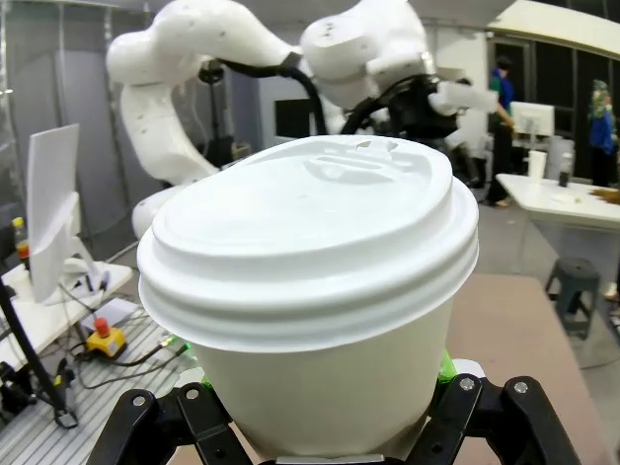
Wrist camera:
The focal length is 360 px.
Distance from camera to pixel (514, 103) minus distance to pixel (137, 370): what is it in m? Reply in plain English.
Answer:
Pixel (514, 103) is farther from the camera than pixel (137, 370) by 3.21 m.
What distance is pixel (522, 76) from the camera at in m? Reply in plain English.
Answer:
Pixel (522, 76) lies at roughly 4.96 m from the camera.
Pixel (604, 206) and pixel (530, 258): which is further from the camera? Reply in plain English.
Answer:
From the camera's viewpoint, the farther of pixel (604, 206) and pixel (530, 258) is pixel (530, 258).
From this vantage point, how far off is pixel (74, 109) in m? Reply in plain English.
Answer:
The camera sees pixel (74, 109) at a depth of 2.83 m.
